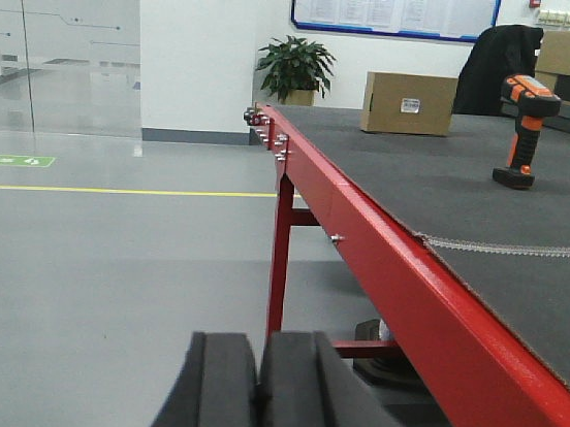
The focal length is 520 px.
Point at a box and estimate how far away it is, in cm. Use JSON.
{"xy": [404, 103], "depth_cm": 135.1}
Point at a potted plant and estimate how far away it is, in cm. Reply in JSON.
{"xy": [297, 64], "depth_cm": 419.6}
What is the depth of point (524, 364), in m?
0.390
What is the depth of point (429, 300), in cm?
52.0
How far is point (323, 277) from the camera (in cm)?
226.8
